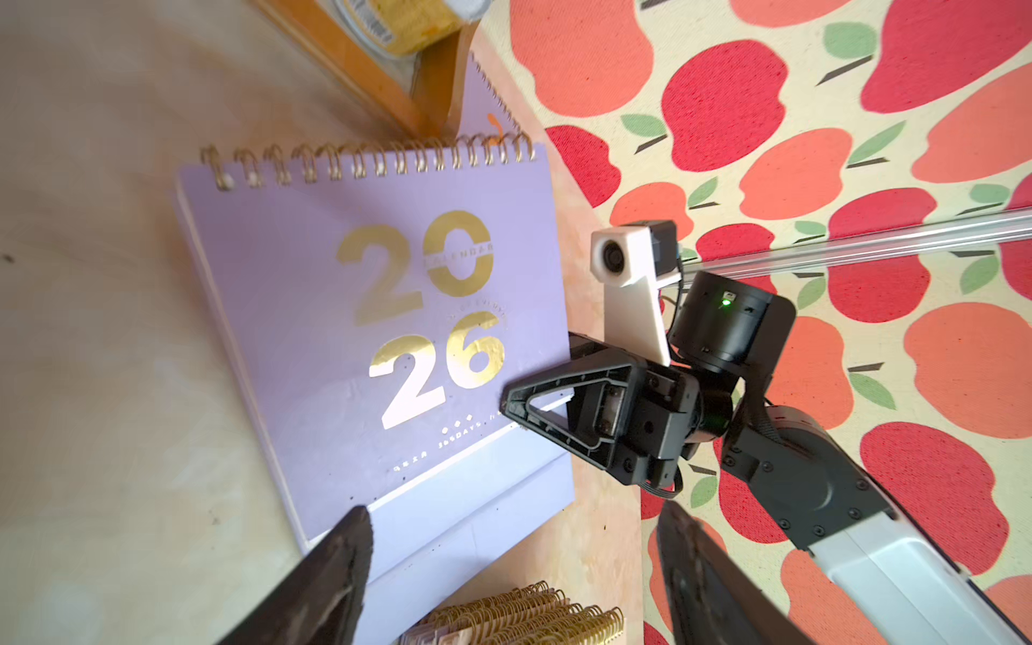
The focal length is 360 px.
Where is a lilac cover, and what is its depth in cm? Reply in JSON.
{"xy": [263, 236], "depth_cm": 11.6}
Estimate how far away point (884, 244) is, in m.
0.62
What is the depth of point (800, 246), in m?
0.68
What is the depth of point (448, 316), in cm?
15.7
